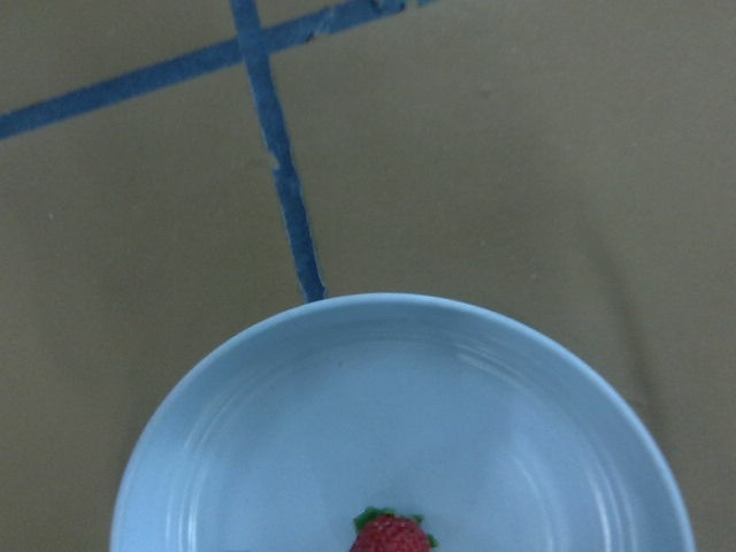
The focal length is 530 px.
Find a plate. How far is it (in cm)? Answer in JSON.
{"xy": [231, 436], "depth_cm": 19.9}
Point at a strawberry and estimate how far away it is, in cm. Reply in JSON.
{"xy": [390, 536], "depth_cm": 19.4}
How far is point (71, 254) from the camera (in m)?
0.213
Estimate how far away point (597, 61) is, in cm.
18.7
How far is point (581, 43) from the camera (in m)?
0.187
